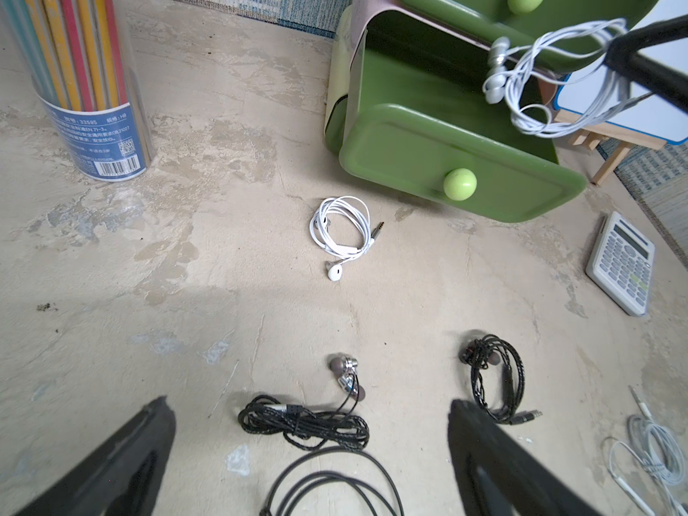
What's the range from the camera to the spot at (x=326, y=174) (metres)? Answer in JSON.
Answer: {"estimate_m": 0.335}
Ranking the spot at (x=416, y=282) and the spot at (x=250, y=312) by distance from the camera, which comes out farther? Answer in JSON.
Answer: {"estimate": "spot at (x=416, y=282)"}
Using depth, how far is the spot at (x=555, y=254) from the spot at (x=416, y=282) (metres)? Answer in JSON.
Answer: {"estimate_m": 0.240}
